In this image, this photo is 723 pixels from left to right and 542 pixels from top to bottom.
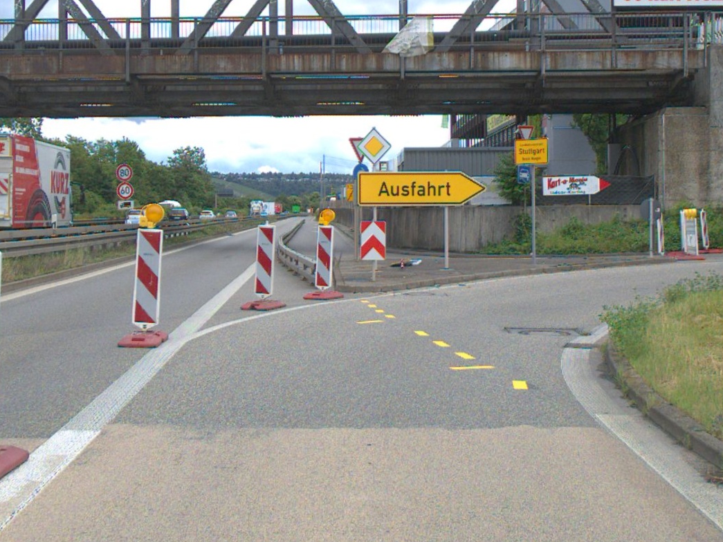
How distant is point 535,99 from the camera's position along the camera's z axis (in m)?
42.2

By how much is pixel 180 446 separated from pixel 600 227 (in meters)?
33.0

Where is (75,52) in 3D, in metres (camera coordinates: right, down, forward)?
(-11.92, -8.66, 45.94)

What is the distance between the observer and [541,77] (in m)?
40.3

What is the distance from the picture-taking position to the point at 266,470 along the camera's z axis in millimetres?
6822

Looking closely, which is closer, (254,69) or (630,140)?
(254,69)

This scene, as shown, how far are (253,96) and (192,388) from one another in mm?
33925

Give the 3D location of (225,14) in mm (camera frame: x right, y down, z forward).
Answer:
(-5268, -9465, 42718)

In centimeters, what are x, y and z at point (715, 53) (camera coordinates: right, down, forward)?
(1253, -735, 3953)

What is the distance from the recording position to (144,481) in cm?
653

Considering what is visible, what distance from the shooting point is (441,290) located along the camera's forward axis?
22.2 meters

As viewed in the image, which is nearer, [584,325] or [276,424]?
[276,424]

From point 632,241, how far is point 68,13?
22.9 meters

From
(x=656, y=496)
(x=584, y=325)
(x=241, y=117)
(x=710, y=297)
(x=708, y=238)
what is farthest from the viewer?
(x=241, y=117)

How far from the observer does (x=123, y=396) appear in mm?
9348

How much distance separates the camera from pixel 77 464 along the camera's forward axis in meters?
6.89

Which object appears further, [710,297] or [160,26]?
[160,26]

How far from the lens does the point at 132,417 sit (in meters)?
8.42

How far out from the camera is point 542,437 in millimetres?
7913

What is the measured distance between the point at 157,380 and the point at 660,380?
4.44m

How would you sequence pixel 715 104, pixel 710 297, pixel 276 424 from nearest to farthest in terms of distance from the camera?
pixel 276 424 < pixel 710 297 < pixel 715 104

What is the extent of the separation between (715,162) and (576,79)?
573 cm

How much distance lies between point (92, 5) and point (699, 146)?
86.4 ft
